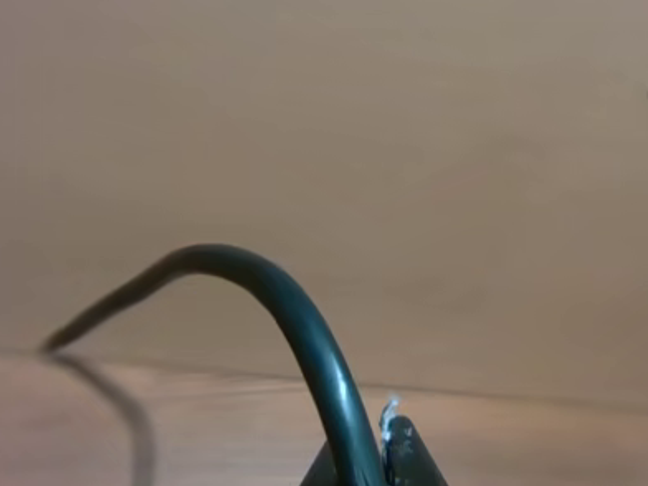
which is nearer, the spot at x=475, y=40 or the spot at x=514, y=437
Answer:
Pretty sure it's the spot at x=475, y=40.
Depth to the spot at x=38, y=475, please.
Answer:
Roughly 0.600m from the viewpoint.
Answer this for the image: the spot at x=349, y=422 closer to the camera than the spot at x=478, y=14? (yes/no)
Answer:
Yes.
